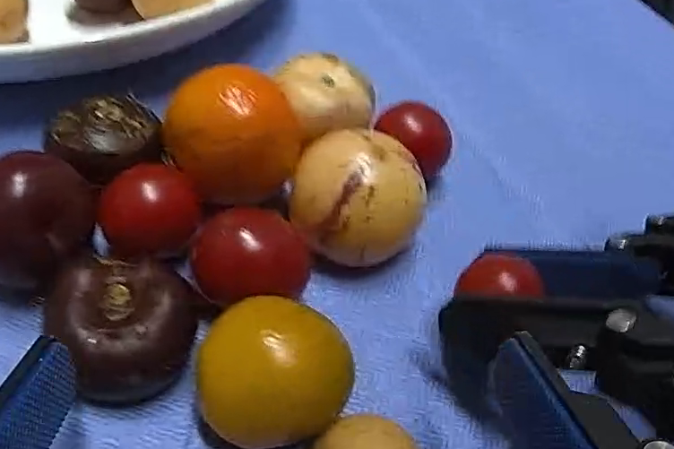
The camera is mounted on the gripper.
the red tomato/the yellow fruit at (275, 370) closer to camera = The yellow fruit.
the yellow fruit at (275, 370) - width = 3.7 centimetres.
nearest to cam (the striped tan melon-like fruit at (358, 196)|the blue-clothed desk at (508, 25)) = The striped tan melon-like fruit.
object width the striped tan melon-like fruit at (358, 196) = 4.1 centimetres.
